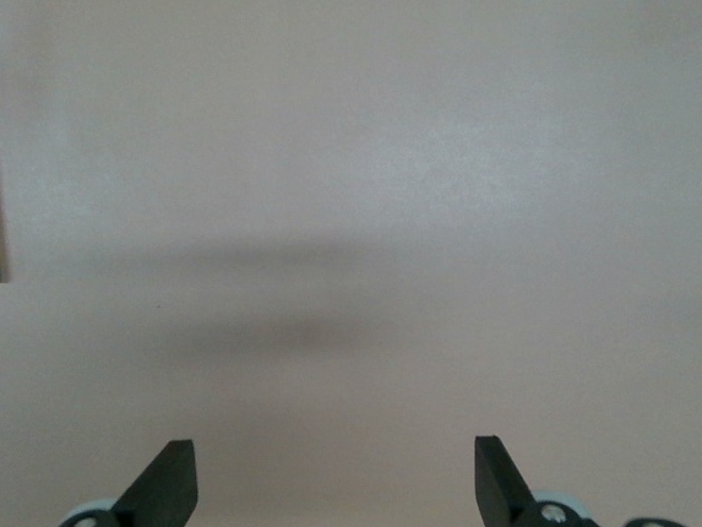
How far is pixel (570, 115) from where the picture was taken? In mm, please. about 517 mm
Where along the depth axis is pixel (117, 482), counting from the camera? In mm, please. about 605 mm
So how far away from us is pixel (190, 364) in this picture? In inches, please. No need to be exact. about 23 in
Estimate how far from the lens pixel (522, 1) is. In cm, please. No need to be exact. about 50 cm
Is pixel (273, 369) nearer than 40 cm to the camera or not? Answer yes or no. no
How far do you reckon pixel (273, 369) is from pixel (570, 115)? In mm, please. about 449 mm
